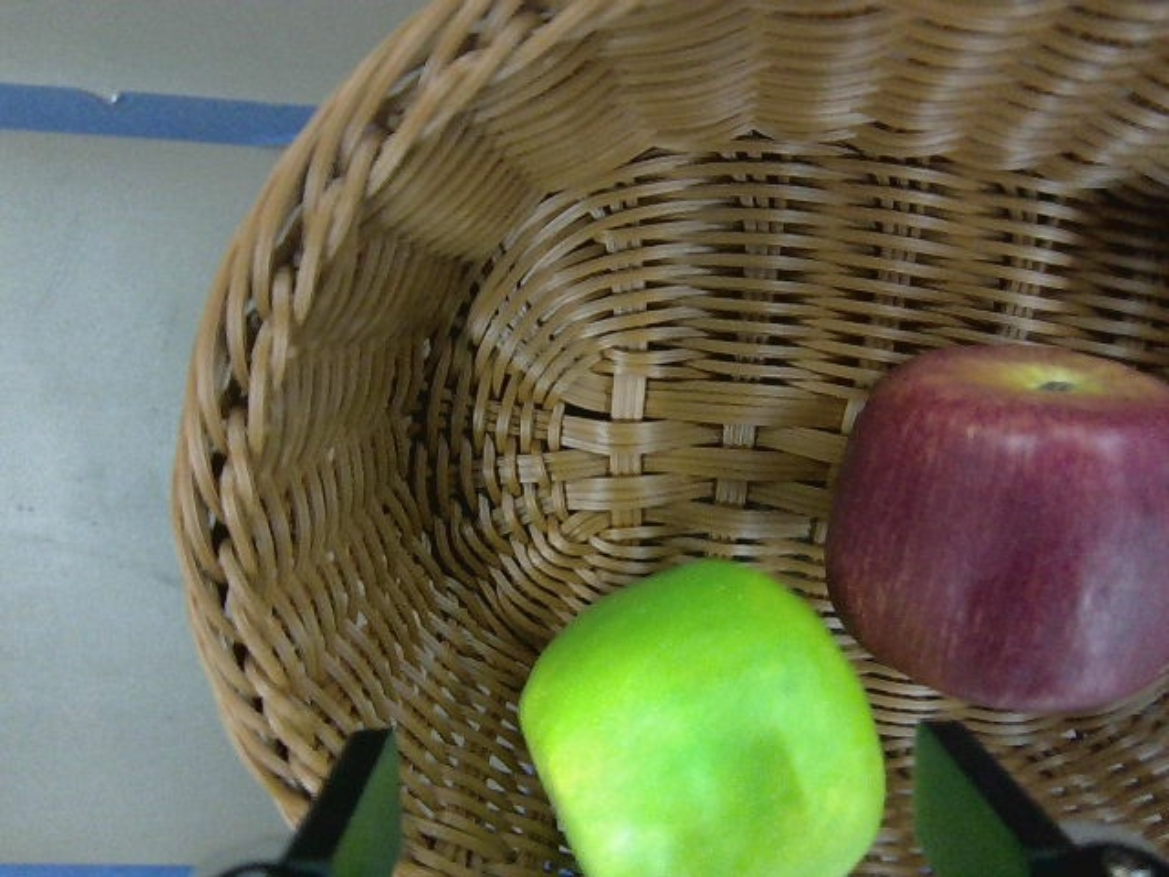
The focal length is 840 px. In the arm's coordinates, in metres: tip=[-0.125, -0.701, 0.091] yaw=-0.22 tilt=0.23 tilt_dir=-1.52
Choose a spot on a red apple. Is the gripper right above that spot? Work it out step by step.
Red apple: pixel (996, 552)
Going straight down, the gripper lands at: (644, 712)
Offset right in the picture ≈ 0.071 m
Offset up in the picture ≈ 0.030 m
Picture right, in the arm's axes = (cos(yaw), sin(yaw)) = (cos(-0.22), sin(-0.22)) = (0.976, -0.218)
Picture up, in the arm's axes = (-sin(yaw), cos(yaw)) = (0.218, 0.976)
Move = offset right × picture right + offset up × picture up = 0.071 × (0.976, -0.218) + 0.030 × (0.218, 0.976) = (0.076, 0.014) m
Target = tip + move = (-0.125, -0.701) + (0.076, 0.014) = (-0.049, -0.687) m
Distance to move = √(0.076² + 0.014²) = 0.077 m
Lined up (within 0.02 m)? 0.077 ≥ 0.02, so no
